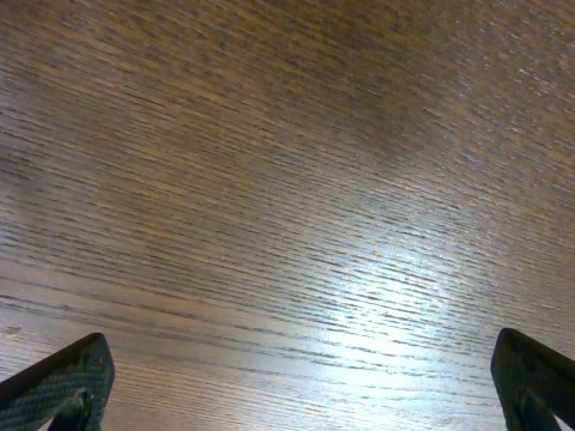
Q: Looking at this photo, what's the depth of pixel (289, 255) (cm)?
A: Around 12.4 cm.
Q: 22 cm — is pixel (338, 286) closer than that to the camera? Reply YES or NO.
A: YES.
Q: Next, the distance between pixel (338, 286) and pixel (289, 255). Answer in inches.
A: Around 0.8 in.
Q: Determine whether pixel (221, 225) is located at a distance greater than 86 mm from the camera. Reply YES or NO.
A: YES.
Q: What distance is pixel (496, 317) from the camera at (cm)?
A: Around 14.1 cm.
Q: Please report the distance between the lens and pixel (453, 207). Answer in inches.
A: Around 4.6 in.
